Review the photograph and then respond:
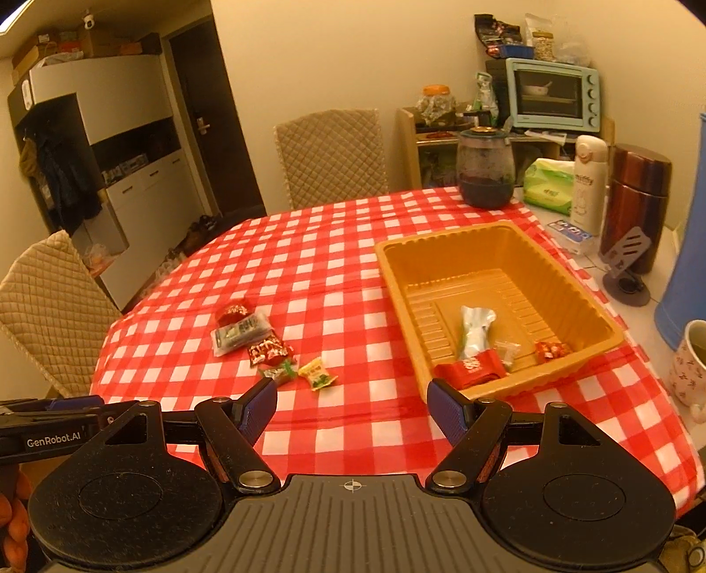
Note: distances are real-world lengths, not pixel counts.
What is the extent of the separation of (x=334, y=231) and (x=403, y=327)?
0.383 meters

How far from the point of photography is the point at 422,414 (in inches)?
11.79

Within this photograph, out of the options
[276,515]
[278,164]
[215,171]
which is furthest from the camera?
[215,171]

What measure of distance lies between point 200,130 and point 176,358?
124.03 inches

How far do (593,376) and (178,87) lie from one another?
358.2 centimetres

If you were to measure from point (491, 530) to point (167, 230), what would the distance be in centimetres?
299.6

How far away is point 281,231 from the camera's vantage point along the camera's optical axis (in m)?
0.716

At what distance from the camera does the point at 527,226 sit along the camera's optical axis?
53.3 cm

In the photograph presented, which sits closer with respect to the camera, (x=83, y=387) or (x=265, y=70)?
(x=83, y=387)

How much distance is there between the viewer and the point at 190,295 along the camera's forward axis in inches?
22.21

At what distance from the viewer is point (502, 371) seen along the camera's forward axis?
0.284 meters

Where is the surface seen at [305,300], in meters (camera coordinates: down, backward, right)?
(-0.006, -0.484, -0.068)

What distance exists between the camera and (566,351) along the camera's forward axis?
0.963 ft

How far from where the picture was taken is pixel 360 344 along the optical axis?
0.392 m

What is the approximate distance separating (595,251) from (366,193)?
995 millimetres

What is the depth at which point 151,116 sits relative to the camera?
2146 millimetres

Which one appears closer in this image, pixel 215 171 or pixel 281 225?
pixel 281 225

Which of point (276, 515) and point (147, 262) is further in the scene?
point (147, 262)

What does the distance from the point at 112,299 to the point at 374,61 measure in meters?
2.114

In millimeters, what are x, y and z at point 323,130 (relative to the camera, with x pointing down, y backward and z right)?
(-690, -1175, -113)

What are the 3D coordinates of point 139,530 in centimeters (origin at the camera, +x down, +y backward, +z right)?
(3.7, -3.6, -3.5)

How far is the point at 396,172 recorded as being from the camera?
1446mm

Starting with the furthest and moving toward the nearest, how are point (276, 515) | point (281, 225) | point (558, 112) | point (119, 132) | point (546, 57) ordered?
1. point (119, 132)
2. point (558, 112)
3. point (546, 57)
4. point (281, 225)
5. point (276, 515)
